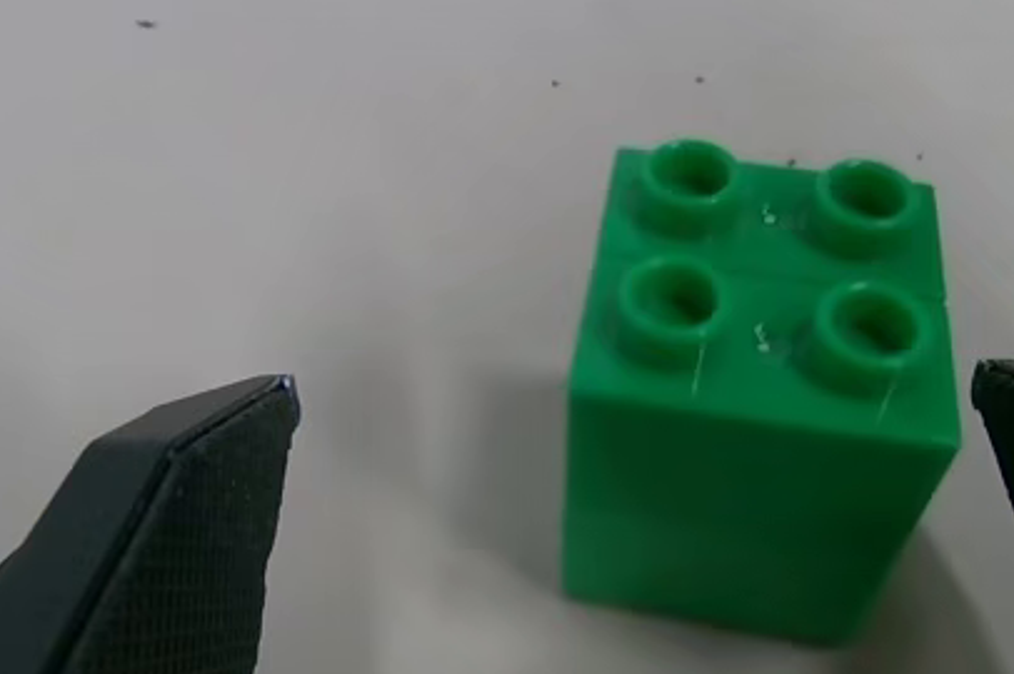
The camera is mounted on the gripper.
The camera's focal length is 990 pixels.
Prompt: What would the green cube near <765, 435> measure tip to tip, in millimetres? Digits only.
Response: 52

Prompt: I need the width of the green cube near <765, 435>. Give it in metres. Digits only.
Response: 0.035

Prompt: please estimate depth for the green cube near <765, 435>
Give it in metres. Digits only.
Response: 0.090

